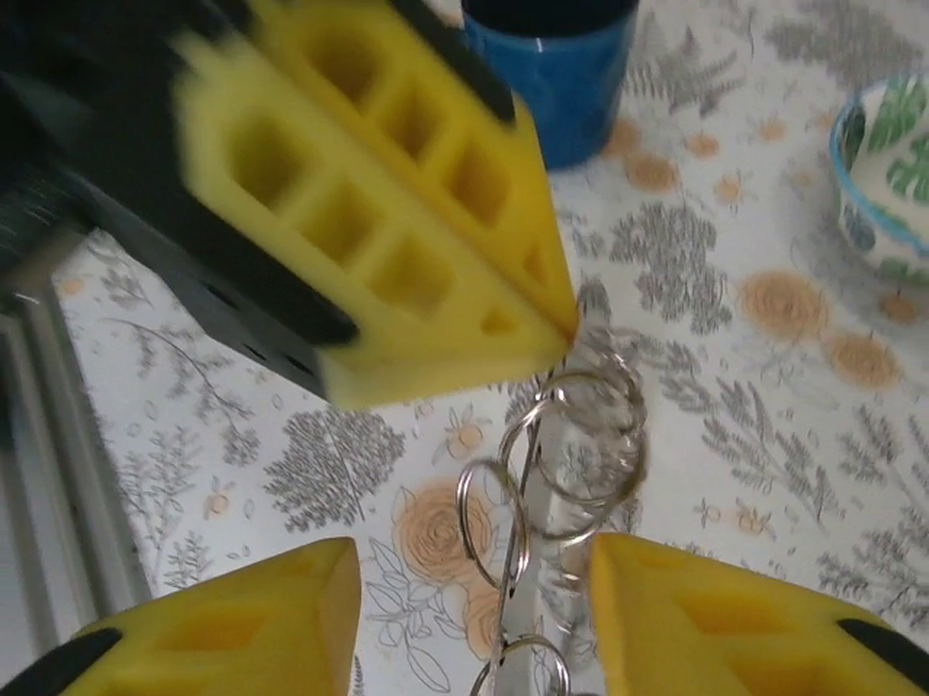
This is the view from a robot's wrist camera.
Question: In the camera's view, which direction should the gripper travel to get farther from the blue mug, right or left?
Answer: Left.

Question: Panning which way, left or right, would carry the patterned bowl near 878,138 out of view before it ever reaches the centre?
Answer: Left.

